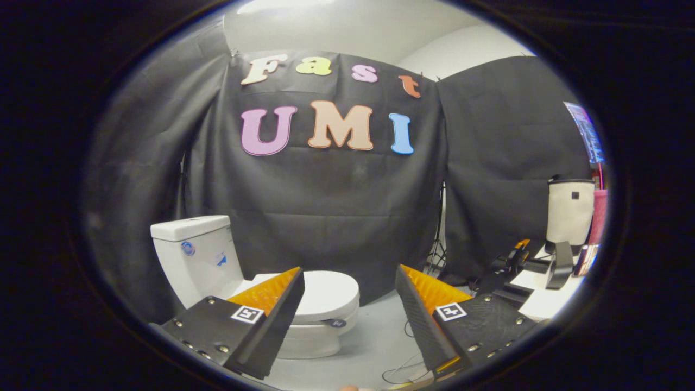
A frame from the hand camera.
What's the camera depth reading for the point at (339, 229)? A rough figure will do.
92 centimetres
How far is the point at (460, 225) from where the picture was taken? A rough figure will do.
102 centimetres
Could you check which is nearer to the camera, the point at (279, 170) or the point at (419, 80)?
the point at (279, 170)
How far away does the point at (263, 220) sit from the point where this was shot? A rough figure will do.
86 centimetres
